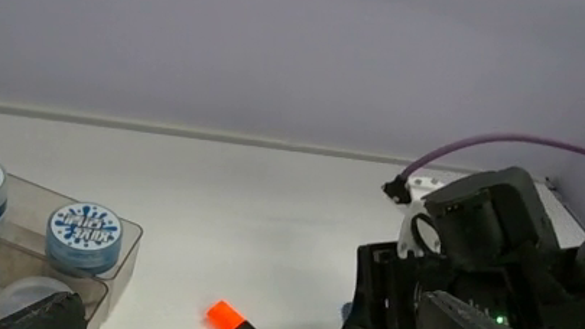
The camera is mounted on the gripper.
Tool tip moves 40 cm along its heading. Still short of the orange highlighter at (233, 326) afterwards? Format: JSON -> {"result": false}
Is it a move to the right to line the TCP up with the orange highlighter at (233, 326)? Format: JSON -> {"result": false}
